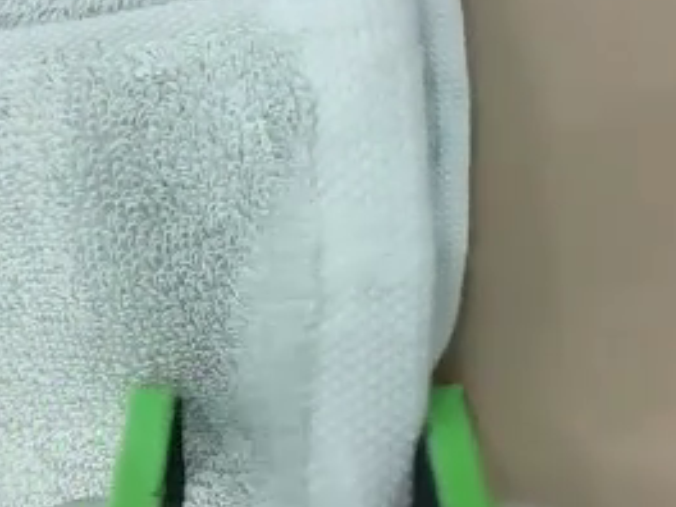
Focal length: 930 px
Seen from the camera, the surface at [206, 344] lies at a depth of 15.0 cm.
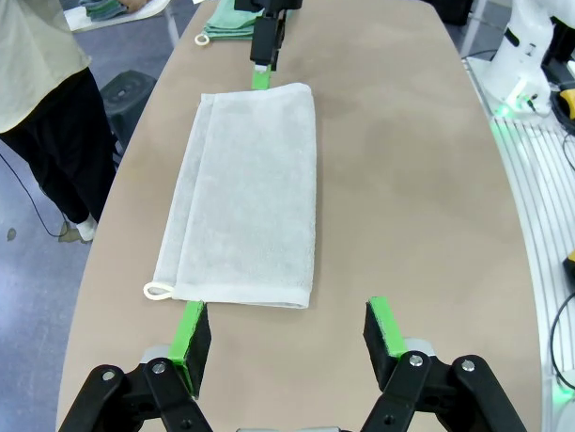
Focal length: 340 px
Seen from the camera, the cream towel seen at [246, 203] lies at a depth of 43.0 cm.
